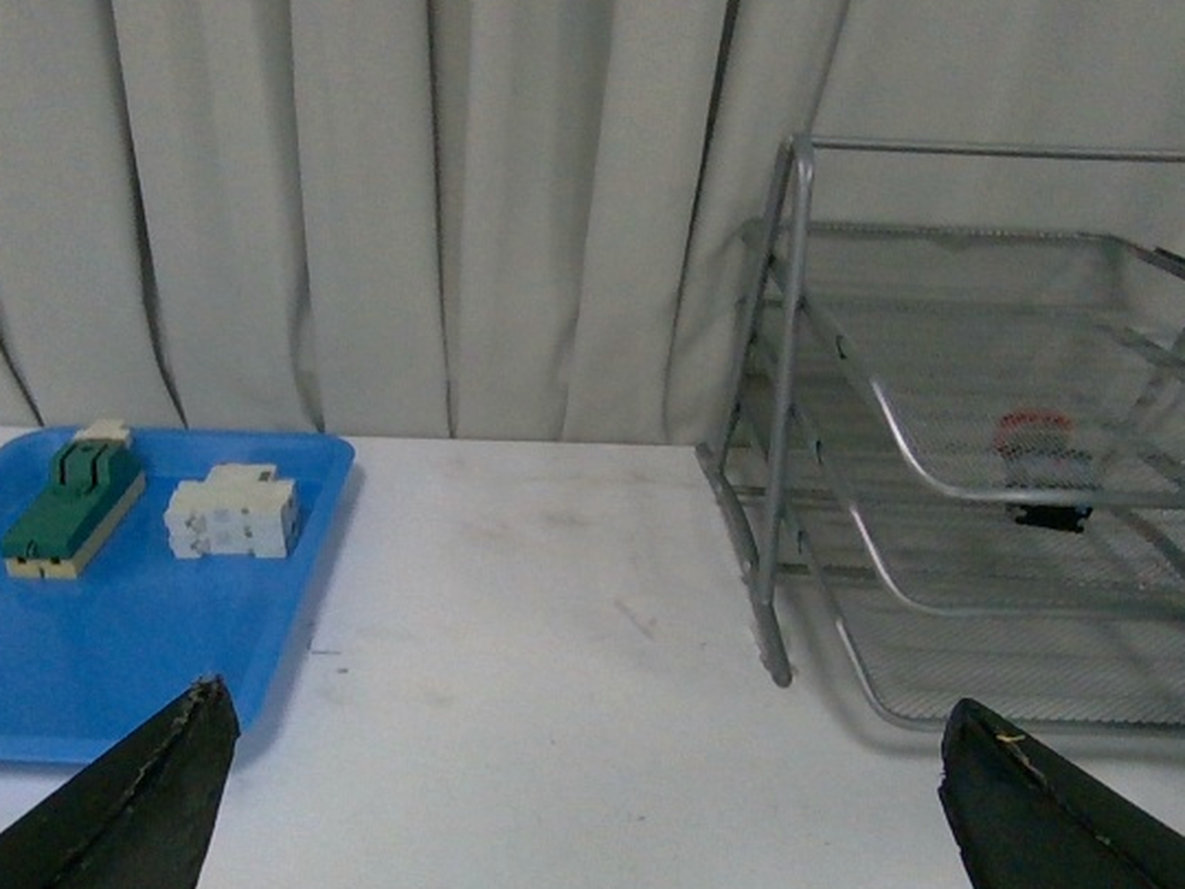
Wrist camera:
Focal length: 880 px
Give me the range from the camera to the white blocky component at column 235, row 514.
(A) 115 cm
(B) 58 cm
B
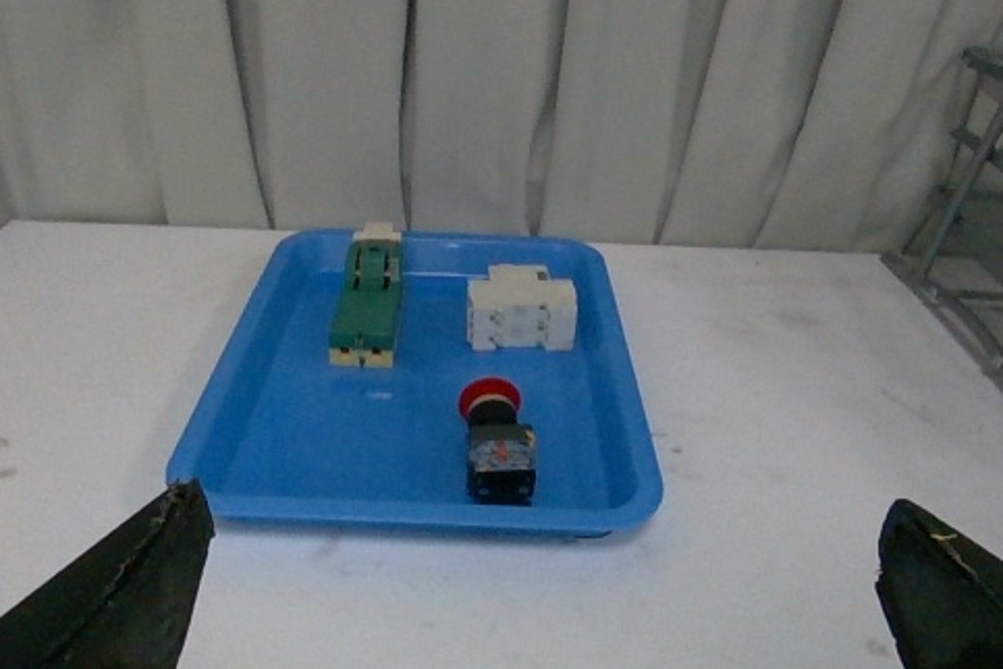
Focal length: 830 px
Give me the range from the camera to the blue tray.
(A) 32 cm
(B) 51 cm
B
